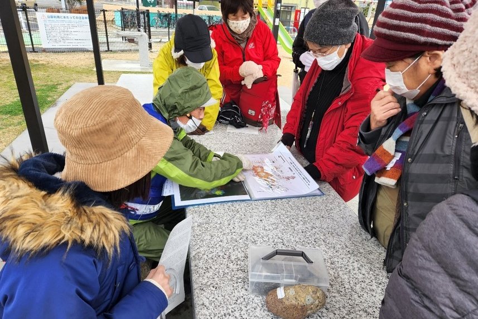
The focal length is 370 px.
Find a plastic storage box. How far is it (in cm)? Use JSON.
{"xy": [285, 268], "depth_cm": 99.2}
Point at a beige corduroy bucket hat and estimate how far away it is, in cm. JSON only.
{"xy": [109, 138], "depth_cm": 92.2}
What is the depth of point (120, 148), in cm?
95.6
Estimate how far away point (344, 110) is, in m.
1.563
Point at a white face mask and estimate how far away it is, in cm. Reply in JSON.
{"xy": [400, 84], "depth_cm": 112.3}
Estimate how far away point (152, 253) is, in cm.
149.9
